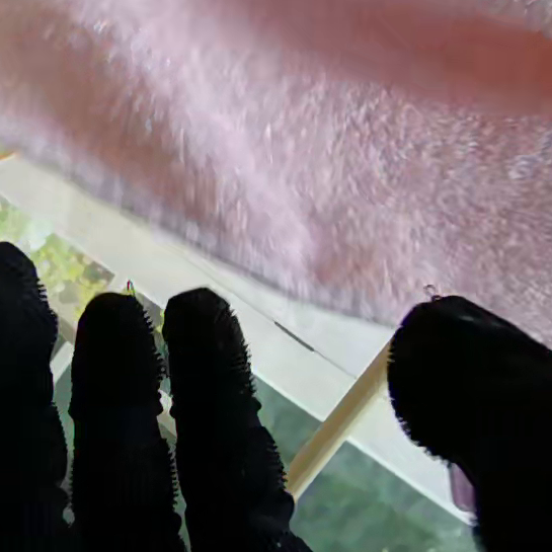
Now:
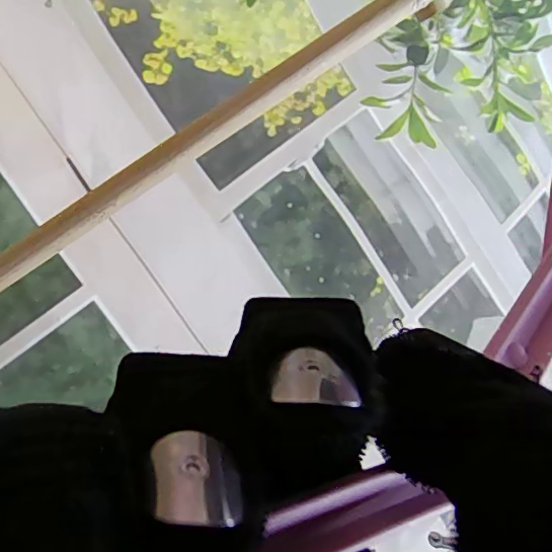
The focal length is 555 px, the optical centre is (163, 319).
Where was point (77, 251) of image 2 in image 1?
[304, 392]
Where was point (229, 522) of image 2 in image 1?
moved
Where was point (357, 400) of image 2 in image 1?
moved
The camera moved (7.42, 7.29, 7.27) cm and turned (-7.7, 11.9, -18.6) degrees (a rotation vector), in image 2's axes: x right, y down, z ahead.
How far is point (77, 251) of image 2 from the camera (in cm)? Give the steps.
In image 1: (304, 392)
Lens distortion: small
With the camera's turn undone = (304, 392) rotated by (7.7, -11.9, 18.6) degrees = (169, 338)
Parallax in x = 169 - 77 = 92 px
Pixels from centre = 169 - 163 = 6 px
Depth = (focal length × move right - pixels from centre × move ahead) / parallax = (555 × 7.42 - 6 × 7.27) / 92 = (4118.1 - 43.62) / 92 = 4074.48 / 92 = 44.3 cm
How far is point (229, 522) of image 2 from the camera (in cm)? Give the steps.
In image 1: it moved, so can't triangulate
Estimated depth ≈ 6.9 cm
